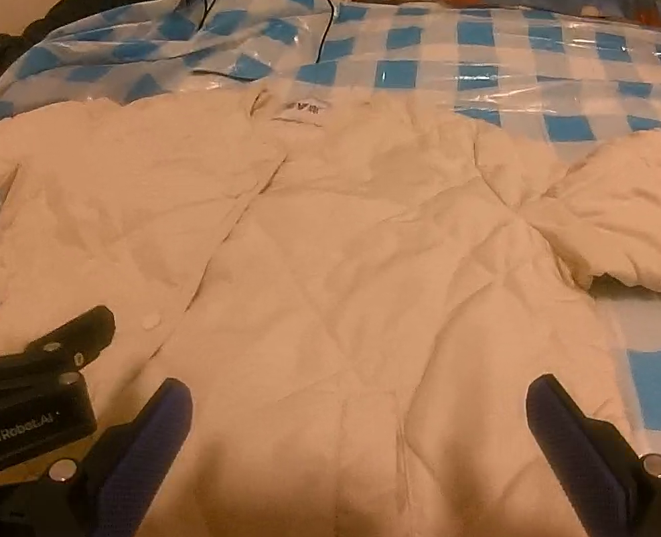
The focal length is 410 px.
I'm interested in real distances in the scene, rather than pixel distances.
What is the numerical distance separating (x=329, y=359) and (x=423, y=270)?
0.271ft

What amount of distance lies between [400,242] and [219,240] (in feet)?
0.432

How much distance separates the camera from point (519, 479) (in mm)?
162

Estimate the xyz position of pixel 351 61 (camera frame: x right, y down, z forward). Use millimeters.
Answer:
(26, -302, 549)

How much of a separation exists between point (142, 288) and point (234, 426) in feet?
0.418

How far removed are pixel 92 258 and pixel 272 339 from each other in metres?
0.179

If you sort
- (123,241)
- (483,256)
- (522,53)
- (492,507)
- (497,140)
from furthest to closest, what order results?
(522,53) > (497,140) > (123,241) > (483,256) > (492,507)

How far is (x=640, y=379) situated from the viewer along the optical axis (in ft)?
0.600

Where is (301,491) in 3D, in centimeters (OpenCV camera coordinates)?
(-1.5, 10.5, 17.5)

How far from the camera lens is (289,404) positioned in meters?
0.208

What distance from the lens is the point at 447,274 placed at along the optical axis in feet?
0.820

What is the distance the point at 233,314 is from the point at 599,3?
98.4 centimetres

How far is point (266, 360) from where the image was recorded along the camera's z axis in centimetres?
22.8

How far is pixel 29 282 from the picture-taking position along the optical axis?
298 millimetres

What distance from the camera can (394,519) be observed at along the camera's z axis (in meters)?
0.161

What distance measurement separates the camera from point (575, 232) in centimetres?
23.7

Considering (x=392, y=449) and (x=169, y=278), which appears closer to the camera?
(x=392, y=449)

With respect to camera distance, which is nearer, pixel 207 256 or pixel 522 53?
pixel 207 256

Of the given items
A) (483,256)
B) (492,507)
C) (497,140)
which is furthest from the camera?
(497,140)

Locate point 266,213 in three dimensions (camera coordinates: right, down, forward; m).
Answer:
(-0.050, -0.043, 0.320)

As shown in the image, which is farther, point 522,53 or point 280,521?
point 522,53

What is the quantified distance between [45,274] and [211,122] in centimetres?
24.5

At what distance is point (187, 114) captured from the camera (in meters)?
0.441
